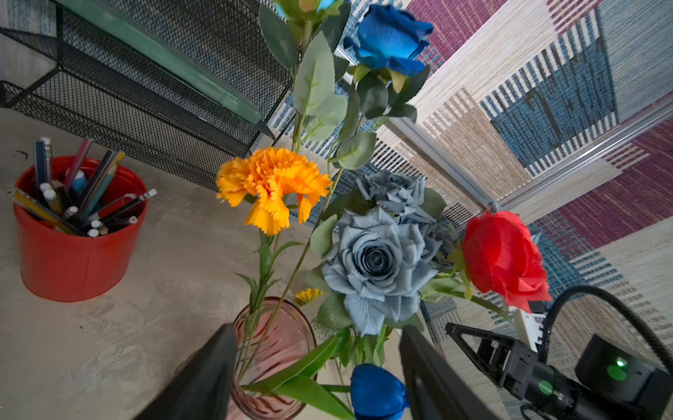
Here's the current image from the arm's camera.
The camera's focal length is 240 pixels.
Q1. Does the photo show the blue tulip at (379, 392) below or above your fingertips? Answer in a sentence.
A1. In the photo, the blue tulip at (379, 392) is below the fingertips.

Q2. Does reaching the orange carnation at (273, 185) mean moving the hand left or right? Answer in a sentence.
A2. To center on the orange carnation at (273, 185), the arm must translate left.

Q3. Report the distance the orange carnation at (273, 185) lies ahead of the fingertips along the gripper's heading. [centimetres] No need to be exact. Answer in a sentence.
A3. The forward distance from the fingertips along the approach axis to the orange carnation at (273, 185) is 7 cm.

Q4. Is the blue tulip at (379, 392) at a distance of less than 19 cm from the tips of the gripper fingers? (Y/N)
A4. Y

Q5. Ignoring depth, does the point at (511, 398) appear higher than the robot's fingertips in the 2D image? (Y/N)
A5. N.

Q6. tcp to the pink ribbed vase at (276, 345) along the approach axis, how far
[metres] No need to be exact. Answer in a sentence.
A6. Depth-wise, along the approach, the pink ribbed vase at (276, 345) lies in front of the fingers by 0.10 m.

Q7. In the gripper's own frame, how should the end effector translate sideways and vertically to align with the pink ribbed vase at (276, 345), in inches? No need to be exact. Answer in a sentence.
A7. Aligning the claw with the pink ribbed vase at (276, 345) in the gripper's own frame takes 2 in left and 6 in down.

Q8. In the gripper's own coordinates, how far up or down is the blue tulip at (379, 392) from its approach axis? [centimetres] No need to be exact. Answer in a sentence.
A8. The gripper's vertical error to the blue tulip at (379, 392), expressed in its own frame, is 11 cm down.

